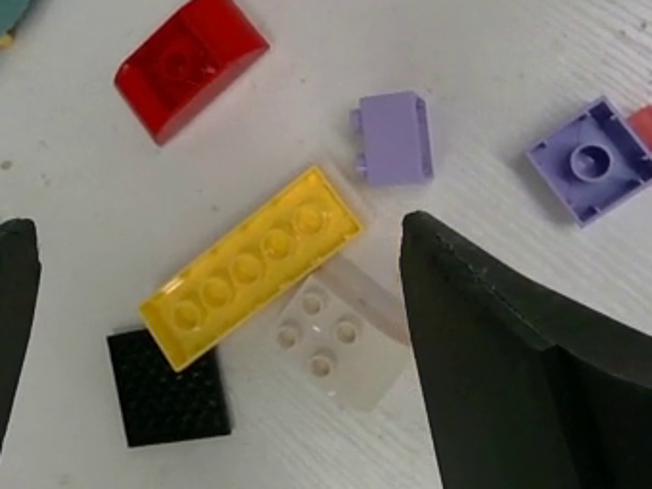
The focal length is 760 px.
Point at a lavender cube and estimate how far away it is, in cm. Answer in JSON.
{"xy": [593, 162], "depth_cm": 25.0}
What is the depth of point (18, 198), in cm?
35.0
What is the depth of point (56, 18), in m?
0.346
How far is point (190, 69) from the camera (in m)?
0.298
